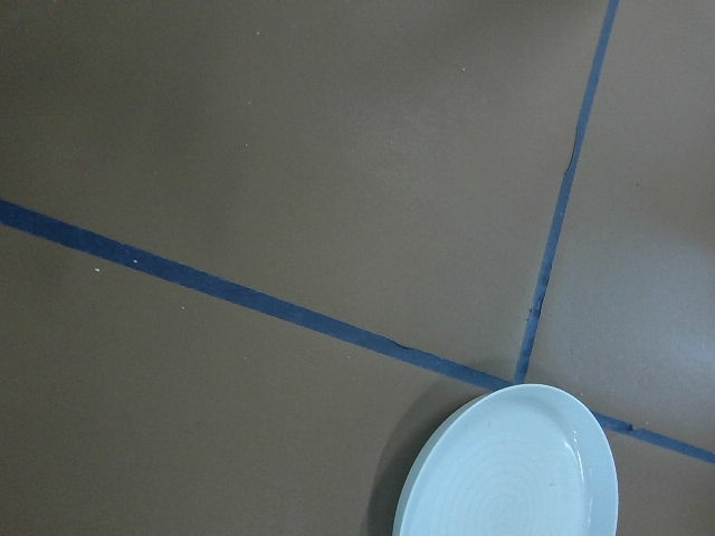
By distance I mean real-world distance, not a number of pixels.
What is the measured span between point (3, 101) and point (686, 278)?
495 millimetres

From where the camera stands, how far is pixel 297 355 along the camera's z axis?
28.3 cm

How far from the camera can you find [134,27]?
0.809ft

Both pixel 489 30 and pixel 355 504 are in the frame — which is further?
pixel 489 30

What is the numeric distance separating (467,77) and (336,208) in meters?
0.13

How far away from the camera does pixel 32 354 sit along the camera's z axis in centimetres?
22.8

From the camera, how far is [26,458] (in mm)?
226

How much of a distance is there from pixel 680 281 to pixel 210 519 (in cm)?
41.0

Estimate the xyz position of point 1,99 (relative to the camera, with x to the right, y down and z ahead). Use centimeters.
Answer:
(-15.4, -7.4, 22.3)

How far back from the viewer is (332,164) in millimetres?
293

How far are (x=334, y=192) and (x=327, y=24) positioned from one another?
95 mm

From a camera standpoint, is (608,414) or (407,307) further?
(608,414)

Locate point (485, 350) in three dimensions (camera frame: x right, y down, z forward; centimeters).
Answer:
(8.4, 5.2, 34.4)

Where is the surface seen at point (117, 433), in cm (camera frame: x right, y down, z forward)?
(-11.2, 7.6, 24.3)

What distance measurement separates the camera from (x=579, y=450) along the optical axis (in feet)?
1.23

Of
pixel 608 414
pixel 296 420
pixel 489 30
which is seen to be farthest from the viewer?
pixel 608 414

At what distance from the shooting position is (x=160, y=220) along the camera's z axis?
25.2 cm

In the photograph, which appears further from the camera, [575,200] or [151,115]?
[575,200]

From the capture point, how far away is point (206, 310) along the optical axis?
26.1 cm

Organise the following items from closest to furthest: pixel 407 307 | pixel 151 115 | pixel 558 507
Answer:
1. pixel 151 115
2. pixel 407 307
3. pixel 558 507

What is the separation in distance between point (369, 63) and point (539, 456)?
0.28 m

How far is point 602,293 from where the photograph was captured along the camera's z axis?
396 mm

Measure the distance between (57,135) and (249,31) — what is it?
0.357ft
